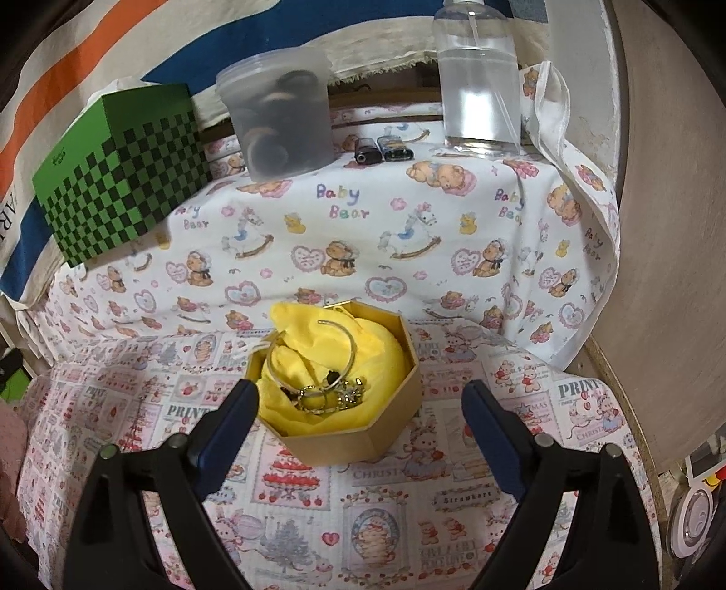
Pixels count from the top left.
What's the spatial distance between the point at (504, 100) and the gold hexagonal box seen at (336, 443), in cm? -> Around 28.3 cm.
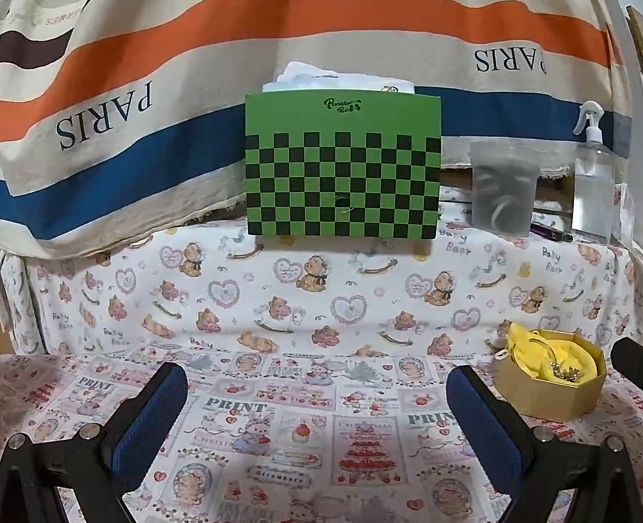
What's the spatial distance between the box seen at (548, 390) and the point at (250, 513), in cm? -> Around 25.4 cm.
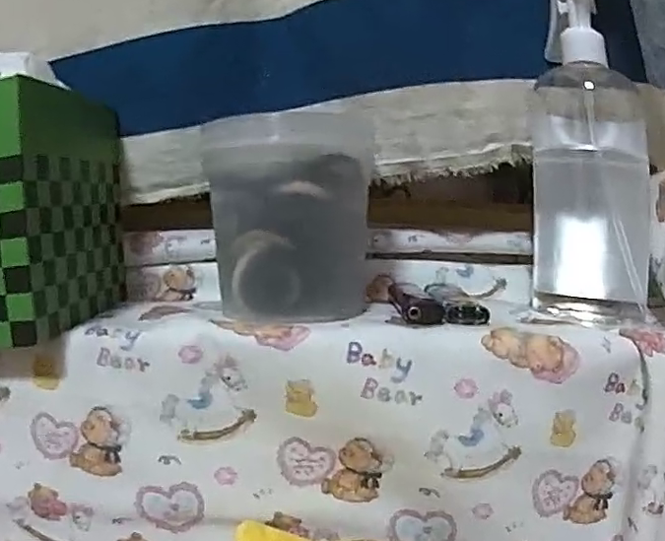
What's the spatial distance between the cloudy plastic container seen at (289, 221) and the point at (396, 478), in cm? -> Around 13.7 cm.
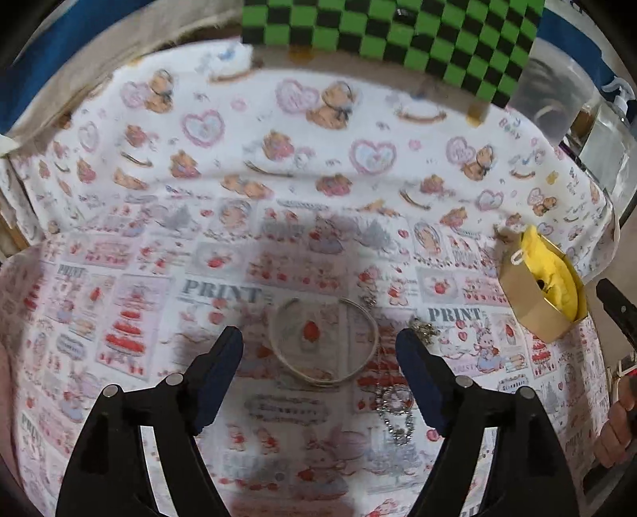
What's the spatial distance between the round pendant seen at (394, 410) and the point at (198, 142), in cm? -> Around 23.5 cm.
